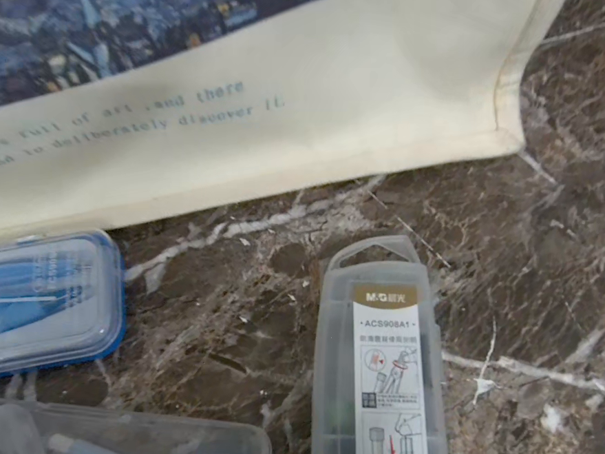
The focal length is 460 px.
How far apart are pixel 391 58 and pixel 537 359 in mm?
126

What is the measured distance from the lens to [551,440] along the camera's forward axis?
163mm

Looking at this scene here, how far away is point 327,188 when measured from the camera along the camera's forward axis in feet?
0.707

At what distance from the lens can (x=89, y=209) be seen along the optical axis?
0.655 ft

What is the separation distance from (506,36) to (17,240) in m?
0.213

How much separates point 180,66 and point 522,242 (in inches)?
5.98

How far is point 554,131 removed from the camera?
0.228 m

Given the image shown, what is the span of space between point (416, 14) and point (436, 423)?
0.138 meters

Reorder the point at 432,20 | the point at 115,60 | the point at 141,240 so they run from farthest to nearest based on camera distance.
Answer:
1. the point at 141,240
2. the point at 432,20
3. the point at 115,60

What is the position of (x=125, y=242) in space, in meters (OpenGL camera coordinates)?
(-0.079, -0.008, -0.206)

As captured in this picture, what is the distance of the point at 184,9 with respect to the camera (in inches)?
6.09

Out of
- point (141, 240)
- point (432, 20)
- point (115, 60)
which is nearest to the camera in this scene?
point (115, 60)

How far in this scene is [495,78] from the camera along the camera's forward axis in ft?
0.703

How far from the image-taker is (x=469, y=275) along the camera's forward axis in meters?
0.194

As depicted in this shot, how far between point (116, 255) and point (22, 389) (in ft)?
0.202

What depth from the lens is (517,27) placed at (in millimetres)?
190

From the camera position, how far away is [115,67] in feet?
0.511

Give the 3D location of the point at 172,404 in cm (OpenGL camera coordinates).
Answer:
(-5.1, -6.5, -17.2)

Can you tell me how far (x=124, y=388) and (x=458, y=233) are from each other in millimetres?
152

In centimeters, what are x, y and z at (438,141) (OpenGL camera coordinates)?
(6.2, 3.5, -21.8)

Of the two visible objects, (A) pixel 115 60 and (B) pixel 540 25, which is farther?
(B) pixel 540 25

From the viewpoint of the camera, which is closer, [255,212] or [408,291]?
[408,291]
